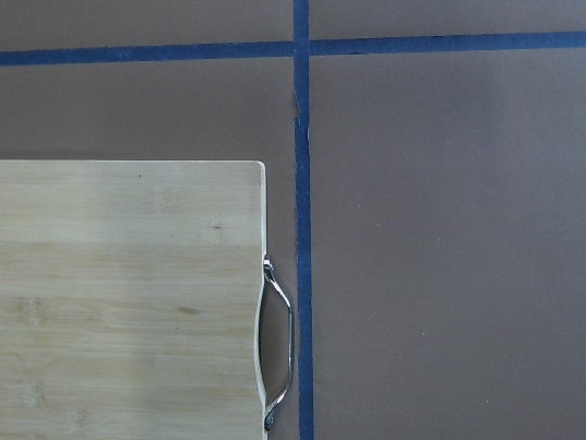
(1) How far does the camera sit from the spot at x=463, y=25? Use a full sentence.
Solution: The spot at x=463, y=25 appears at a camera distance of 0.321 m.
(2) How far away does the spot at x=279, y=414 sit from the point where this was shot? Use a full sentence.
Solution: The camera's distance to the spot at x=279, y=414 comes out to 0.353 m.
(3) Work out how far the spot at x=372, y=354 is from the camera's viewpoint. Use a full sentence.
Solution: Relative to the camera, the spot at x=372, y=354 sits at a depth of 0.345 m.
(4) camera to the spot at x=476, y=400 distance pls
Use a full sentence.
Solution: In this image, the depth of the spot at x=476, y=400 is roughly 0.340 m.
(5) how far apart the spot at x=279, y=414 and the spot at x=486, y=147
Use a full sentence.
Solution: The Euclidean distance from the spot at x=279, y=414 to the spot at x=486, y=147 measures 0.228 m.
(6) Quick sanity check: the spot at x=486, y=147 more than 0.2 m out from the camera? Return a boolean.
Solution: True
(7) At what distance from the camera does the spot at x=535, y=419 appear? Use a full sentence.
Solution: The camera is separated from the spot at x=535, y=419 by 0.336 m.
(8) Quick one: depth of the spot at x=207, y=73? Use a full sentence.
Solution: The spot at x=207, y=73 lies at roughly 0.341 m from the camera.
